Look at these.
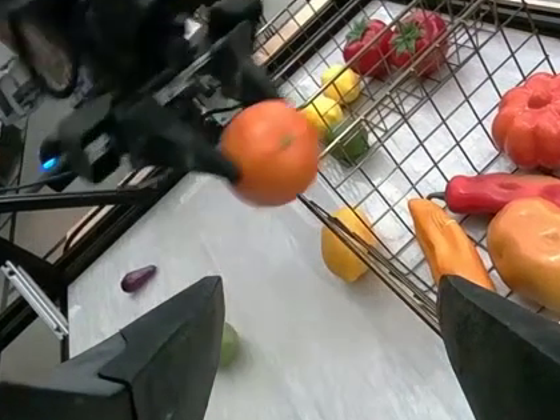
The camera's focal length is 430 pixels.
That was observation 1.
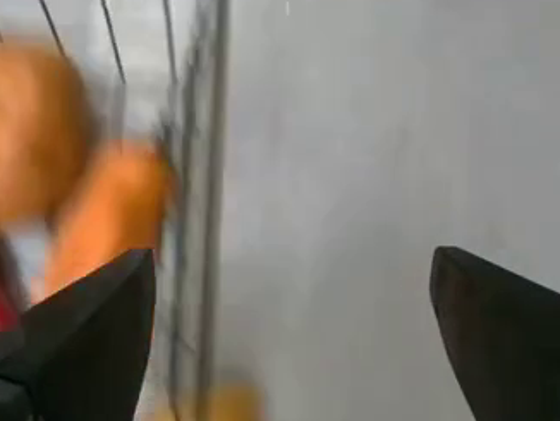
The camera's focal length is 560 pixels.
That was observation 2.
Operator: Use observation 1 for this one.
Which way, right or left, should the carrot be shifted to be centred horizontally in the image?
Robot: Left.
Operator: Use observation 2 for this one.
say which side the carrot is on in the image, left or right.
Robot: Left.
